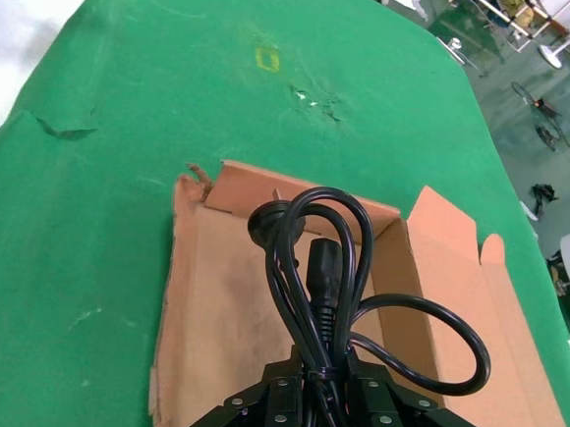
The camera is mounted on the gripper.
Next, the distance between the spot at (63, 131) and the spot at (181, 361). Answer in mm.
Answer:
183
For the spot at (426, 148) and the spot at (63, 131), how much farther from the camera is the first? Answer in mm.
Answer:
266
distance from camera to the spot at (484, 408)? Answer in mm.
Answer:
312
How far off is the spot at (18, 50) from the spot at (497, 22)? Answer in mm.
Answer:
4831
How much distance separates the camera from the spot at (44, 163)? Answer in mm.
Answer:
273
